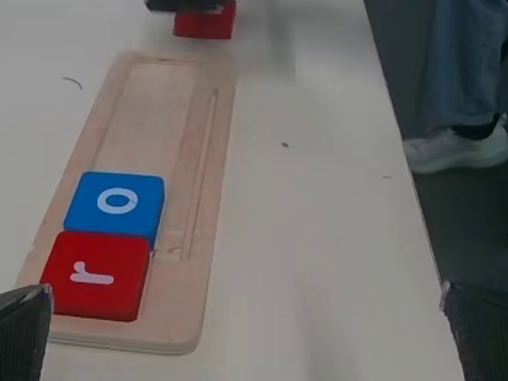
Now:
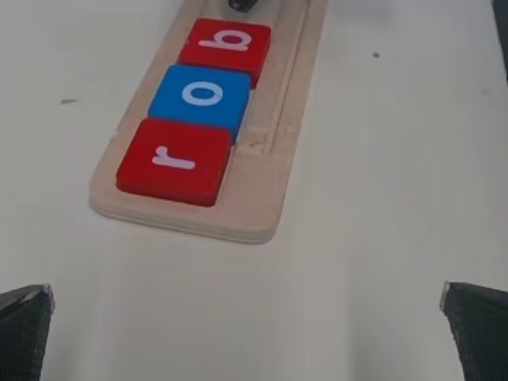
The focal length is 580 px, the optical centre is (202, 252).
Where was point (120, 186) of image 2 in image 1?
hidden
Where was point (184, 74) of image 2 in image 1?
[98, 181]
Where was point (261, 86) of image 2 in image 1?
[174, 189]
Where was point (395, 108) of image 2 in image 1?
[304, 198]
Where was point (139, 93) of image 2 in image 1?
[55, 203]
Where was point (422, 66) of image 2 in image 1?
[327, 153]
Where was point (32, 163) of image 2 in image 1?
out of view
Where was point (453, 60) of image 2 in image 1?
[354, 145]
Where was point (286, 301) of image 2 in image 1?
out of view
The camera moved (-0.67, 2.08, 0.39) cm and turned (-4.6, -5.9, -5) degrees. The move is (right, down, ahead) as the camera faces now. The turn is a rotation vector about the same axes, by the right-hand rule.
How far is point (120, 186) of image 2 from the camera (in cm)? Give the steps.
Same point in image 1: hidden, so can't triangulate
Depth ≈ 19.1 cm
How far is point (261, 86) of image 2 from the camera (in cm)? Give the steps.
Same point in image 1: (174, 189)
Lens distortion: small
Without the rotation = (174, 189) rotated by (4.6, 5.9, 5) degrees = (241, 142)
Shift in y = 142 - 86 = 56 px
Pixels from centre = 142 - 252 = -110 px
Depth = (focal length × move down - pixels from centre × move ahead) / shift = (580 × 2.08 - (-110) × 0.39) / 56 = (1206.4 - (-42.9)) / 56 = 1249.3 / 56 = 22.3 cm
